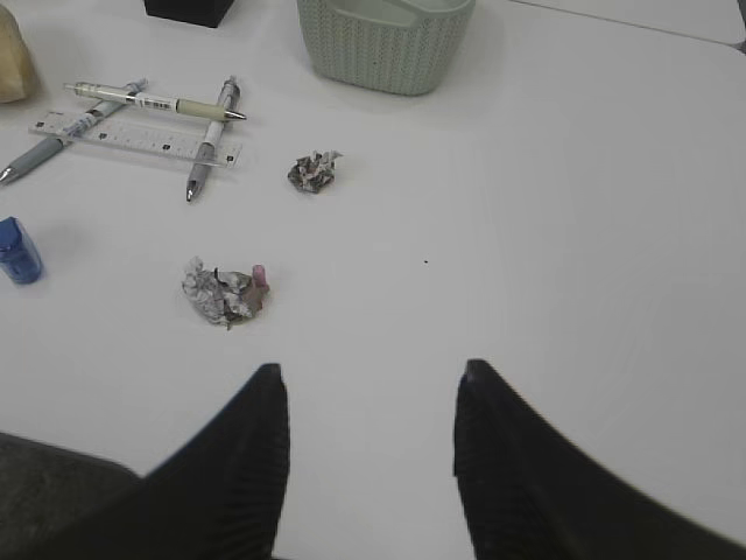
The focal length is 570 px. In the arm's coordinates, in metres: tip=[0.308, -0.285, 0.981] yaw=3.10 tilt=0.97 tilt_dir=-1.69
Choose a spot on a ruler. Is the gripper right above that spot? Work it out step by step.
Ruler: at (112, 133)
Going straight down, the gripper lands at: (320, 517)
Error right in the picture ≈ -0.171 m
Error up in the picture ≈ 0.283 m
Picture right, in the arm's axes = (cos(yaw), sin(yaw)) = (cos(3.10), sin(3.10)) = (-0.999, 0.042)
Picture up, in the arm's axes = (-sin(yaw), cos(yaw)) = (-0.042, -0.999)
Move = error right * picture right + error up * picture up = -0.171 * (-0.999, 0.042) + 0.283 * (-0.042, -0.999) = (0.159, -0.290) m
New position = tip + move = (0.308, -0.285) + (0.159, -0.290) = (0.467, -0.575) m
Length of the move = sqrt(0.159^2 + (-0.290)^2) = 0.331 m
Lined up (within 0.02 m)? 0.331 >= 0.02, so no
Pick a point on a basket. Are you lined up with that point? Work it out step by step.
Basket: at (387, 46)
Going straight down, the gripper lands at: (320, 517)
Error right in the picture ≈ 0.044 m
Error up in the picture ≈ 0.355 m
Picture right, in the arm's axes = (cos(yaw), sin(yaw)) = (cos(3.10), sin(3.10)) = (-0.999, 0.042)
Picture up, in the arm's axes = (-sin(yaw), cos(yaw)) = (-0.042, -0.999)
Move = error right * picture right + error up * picture up = 0.044 * (-0.999, 0.042) + 0.355 * (-0.042, -0.999) = (-0.059, -0.353) m
New position = tip + move = (0.308, -0.285) + (-0.059, -0.353) = (0.249, -0.638) m
Length of the move = sqrt((-0.059)^2 + (-0.353)^2) = 0.358 m
Lined up (within 0.02 m)? 0.358 >= 0.02, so no
